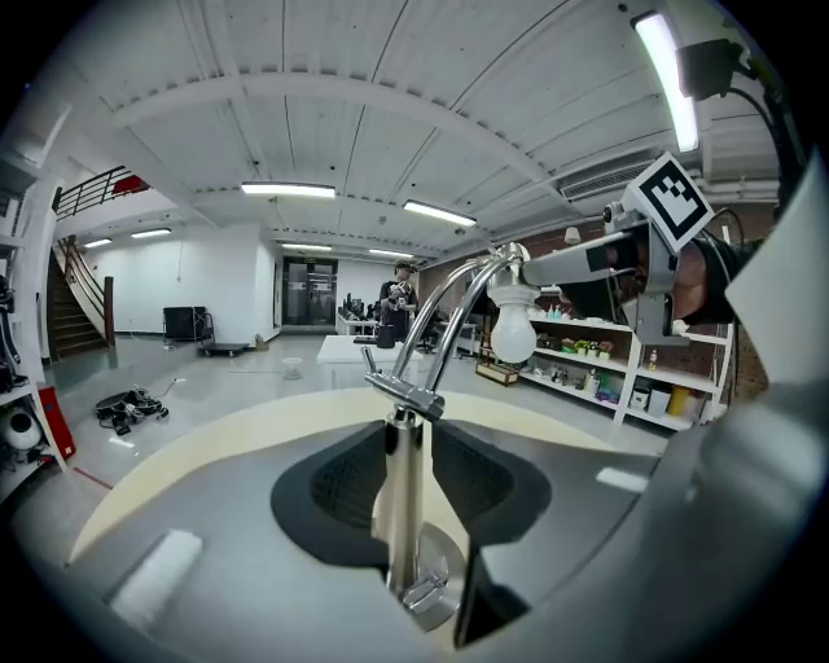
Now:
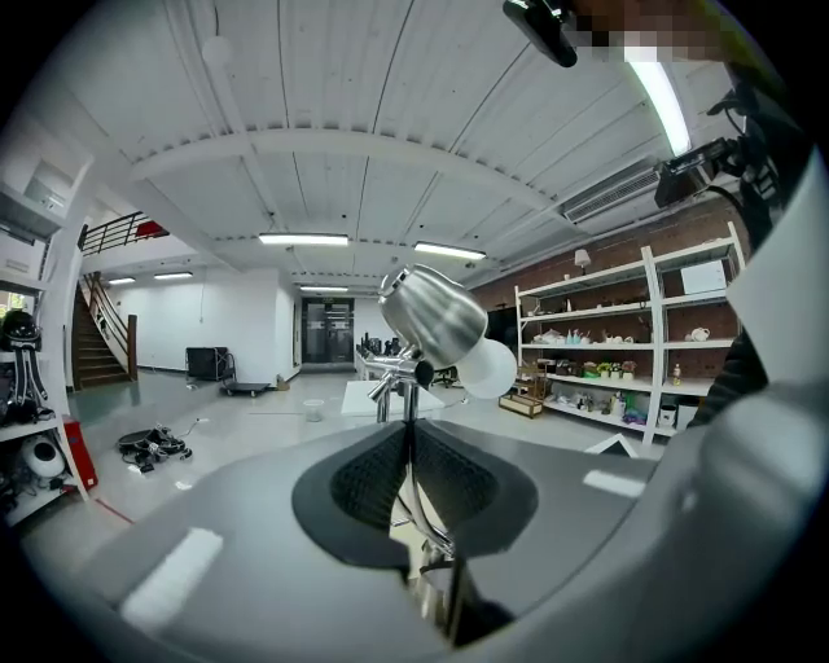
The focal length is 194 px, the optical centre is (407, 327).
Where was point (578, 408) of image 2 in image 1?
[552, 381]
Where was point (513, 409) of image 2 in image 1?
[489, 377]
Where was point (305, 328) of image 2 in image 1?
[286, 289]
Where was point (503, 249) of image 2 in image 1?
[494, 219]
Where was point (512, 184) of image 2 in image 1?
[511, 151]
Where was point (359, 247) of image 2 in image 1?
[346, 203]
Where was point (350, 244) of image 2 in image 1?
[337, 198]
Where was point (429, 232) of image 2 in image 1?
[421, 192]
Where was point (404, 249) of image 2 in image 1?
[393, 208]
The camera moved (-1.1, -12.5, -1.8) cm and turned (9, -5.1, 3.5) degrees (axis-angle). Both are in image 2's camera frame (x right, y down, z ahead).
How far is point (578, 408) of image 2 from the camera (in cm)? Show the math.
Match in image 1: (552, 381)
Lens distortion: too large to triangulate
Depth by eye ≈ 198.0 cm
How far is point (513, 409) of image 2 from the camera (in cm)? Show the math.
Match in image 1: (489, 377)
Lens distortion: too large to triangulate
Depth by eye ≈ 269.7 cm
